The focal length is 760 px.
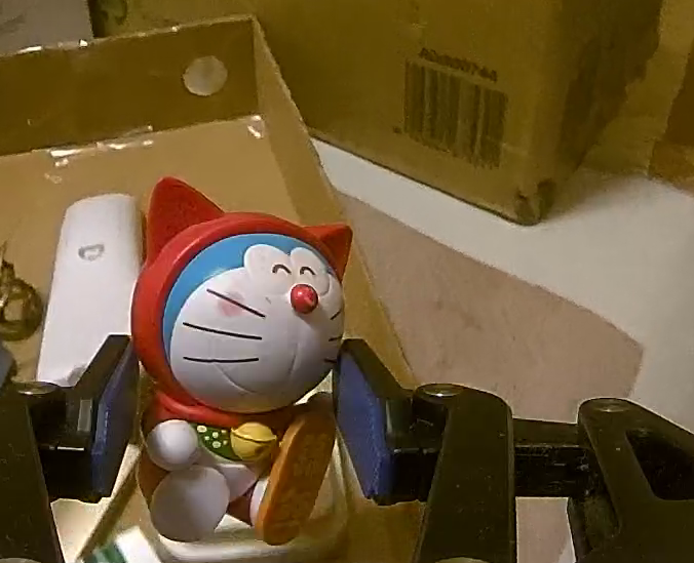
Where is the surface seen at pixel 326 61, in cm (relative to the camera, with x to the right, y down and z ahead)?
(-0.9, -11.3, 38.4)

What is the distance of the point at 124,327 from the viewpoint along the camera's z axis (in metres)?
0.269

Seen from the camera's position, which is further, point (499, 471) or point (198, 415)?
point (198, 415)

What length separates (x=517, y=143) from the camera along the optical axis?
34.8 cm

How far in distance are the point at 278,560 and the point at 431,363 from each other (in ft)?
0.411

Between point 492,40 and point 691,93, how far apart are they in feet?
0.709

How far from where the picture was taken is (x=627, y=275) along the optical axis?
352mm

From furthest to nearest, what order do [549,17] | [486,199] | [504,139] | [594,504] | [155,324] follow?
[486,199], [504,139], [549,17], [155,324], [594,504]

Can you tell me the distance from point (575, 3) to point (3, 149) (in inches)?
12.22

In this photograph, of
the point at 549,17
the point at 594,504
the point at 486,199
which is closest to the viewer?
the point at 594,504

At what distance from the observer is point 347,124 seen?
0.404 metres

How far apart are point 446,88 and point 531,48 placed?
5.2 centimetres

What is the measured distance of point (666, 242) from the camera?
367 millimetres

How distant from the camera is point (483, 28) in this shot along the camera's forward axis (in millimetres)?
319

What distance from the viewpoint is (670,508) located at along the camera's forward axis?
0.071 m

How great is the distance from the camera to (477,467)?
0.268ft

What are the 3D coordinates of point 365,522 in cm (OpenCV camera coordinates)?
(0.8, 8.0, 24.8)

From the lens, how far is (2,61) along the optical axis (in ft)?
1.187

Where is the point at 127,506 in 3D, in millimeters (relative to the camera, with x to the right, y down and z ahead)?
(-74, 80, 253)

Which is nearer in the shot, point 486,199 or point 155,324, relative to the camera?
point 155,324

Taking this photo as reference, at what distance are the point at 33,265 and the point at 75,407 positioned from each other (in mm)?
271

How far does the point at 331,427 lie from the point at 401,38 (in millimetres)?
252

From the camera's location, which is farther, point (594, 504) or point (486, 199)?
point (486, 199)
